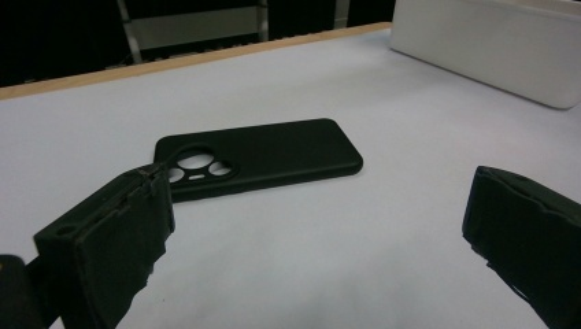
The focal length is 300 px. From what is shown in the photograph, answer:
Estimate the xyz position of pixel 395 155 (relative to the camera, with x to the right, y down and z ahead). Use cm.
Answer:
(9.3, -0.8, 26.5)

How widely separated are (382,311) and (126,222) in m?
0.139

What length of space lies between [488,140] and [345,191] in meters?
0.169

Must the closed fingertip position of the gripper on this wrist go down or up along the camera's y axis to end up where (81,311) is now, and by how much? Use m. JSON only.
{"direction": "down", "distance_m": 0.021}

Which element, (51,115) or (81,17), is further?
(81,17)

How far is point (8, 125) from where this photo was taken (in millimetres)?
281

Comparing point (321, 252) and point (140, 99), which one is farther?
point (140, 99)

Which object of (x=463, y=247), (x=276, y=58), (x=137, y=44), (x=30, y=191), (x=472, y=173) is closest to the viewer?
(x=463, y=247)

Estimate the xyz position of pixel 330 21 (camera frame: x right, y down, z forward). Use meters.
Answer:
(0.350, -1.255, 2.587)

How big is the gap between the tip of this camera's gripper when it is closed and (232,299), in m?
0.089

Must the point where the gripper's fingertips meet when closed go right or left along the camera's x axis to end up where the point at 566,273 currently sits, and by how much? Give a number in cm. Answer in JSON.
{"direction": "right", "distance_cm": 4.7}

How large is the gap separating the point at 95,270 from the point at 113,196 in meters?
0.017

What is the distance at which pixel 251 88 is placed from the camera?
1.185 feet

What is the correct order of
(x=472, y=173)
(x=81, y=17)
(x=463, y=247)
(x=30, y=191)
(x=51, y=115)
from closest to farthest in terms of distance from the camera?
(x=463, y=247) < (x=30, y=191) < (x=472, y=173) < (x=51, y=115) < (x=81, y=17)

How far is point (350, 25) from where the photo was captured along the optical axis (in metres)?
1.581

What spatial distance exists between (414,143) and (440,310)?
162 millimetres

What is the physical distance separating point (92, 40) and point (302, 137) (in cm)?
154.2

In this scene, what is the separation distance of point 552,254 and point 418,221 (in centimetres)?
14.9

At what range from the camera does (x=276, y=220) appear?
203mm

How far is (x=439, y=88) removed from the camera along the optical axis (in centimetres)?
37.9

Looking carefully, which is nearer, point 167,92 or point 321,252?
point 321,252

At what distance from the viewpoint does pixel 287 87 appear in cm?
36.7

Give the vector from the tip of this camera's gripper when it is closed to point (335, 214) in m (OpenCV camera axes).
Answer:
(0.021, 0.027, 0.095)

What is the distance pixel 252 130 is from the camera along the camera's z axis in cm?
26.9

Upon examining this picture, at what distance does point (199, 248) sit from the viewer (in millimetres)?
183

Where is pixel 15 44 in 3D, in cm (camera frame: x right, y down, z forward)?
(-136.3, -59.8, 146.9)

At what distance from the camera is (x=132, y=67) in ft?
1.476
